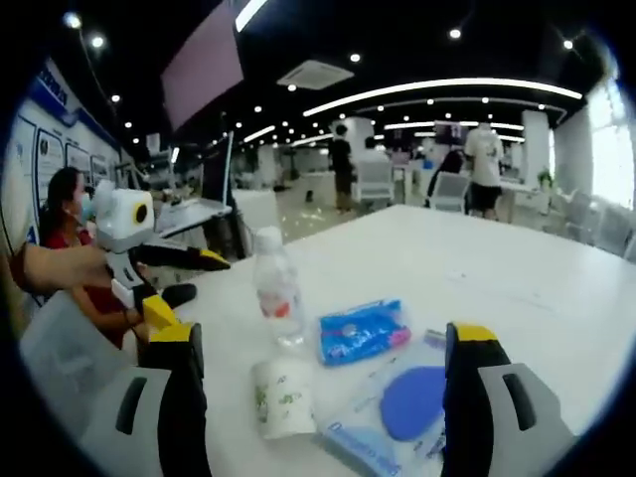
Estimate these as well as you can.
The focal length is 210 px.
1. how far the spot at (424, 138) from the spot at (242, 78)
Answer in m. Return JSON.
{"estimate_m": 5.44}
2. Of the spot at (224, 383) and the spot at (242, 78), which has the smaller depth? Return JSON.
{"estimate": "spot at (224, 383)"}
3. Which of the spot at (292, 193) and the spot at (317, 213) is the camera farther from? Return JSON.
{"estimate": "spot at (292, 193)"}
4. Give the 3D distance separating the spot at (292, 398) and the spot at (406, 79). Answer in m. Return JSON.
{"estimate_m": 4.43}
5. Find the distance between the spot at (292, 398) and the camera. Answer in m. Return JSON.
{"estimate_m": 0.15}
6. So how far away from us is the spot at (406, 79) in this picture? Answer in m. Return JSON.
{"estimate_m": 2.92}
